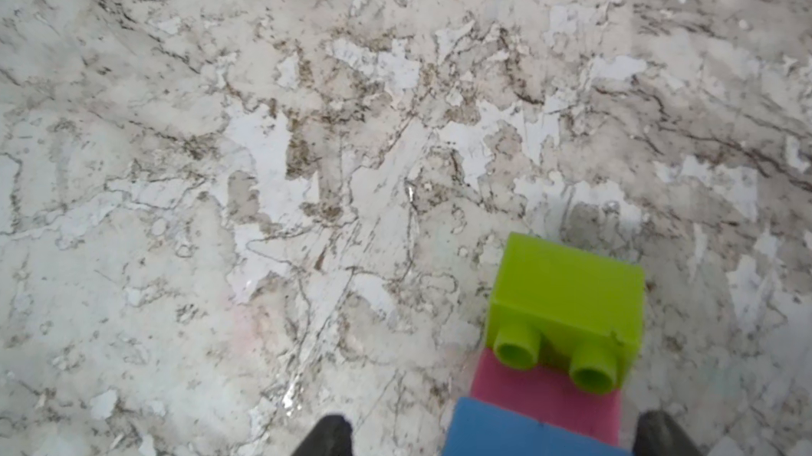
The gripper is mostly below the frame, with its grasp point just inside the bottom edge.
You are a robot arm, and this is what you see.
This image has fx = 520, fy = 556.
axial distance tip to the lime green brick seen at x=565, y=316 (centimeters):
1.9
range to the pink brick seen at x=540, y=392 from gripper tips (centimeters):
1.8
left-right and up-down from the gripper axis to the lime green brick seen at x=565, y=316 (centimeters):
1.7 to the right, 1.3 up
